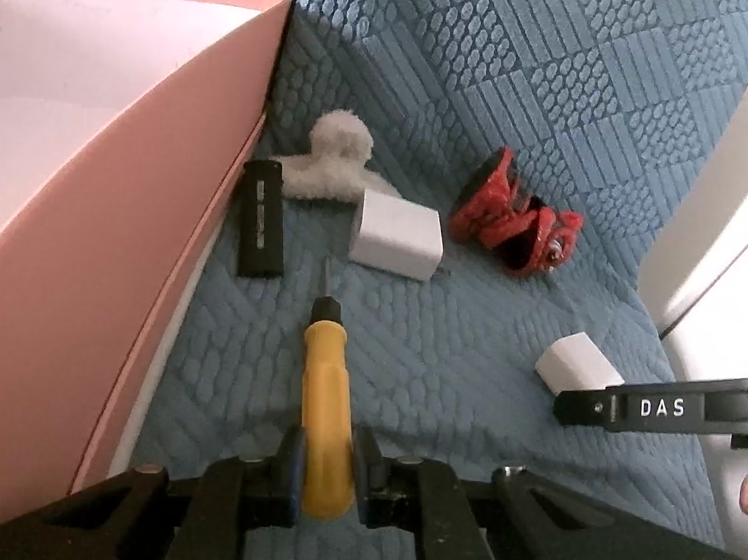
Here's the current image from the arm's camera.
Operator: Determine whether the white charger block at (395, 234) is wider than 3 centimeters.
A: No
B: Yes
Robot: B
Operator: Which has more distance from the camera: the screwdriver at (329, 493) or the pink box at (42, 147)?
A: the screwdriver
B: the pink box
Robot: B
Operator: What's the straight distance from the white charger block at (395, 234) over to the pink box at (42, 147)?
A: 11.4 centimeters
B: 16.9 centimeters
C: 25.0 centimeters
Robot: C
